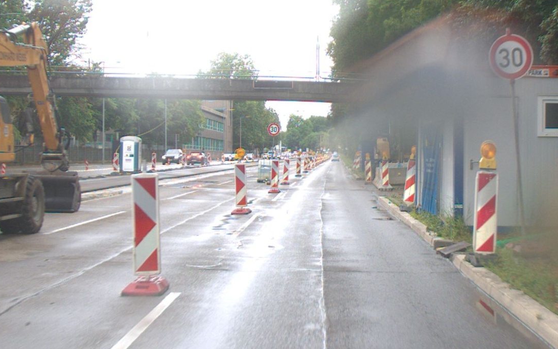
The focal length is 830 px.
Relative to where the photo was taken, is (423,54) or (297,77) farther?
(297,77)

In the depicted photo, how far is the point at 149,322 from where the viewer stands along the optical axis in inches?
297

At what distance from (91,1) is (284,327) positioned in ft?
253

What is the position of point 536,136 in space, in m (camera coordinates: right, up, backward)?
(4.45, 0.62, -13.99)

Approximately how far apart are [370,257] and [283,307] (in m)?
4.14

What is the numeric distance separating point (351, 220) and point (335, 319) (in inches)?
456

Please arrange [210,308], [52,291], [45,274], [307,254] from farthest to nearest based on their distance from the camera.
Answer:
[307,254], [45,274], [52,291], [210,308]

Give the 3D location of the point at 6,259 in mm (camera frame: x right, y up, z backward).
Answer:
(-3825, -1142, -11985)

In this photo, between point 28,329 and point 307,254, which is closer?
point 28,329

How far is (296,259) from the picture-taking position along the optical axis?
1207 centimetres

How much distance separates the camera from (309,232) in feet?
54.1

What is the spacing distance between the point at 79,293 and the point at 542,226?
323 inches

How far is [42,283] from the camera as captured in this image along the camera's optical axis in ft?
32.5

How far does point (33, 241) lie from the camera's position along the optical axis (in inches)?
568

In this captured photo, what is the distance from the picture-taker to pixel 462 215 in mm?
14012

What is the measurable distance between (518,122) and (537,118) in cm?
33

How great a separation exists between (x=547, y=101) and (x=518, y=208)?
72.3 inches

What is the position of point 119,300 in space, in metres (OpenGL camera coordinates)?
(-1.65, -1.25, -8.75)

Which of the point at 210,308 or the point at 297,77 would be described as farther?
the point at 297,77

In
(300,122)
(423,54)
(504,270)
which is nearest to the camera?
(504,270)

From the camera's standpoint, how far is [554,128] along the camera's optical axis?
1400 centimetres

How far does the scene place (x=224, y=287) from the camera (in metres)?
9.55

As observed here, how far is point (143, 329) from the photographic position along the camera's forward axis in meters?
7.23
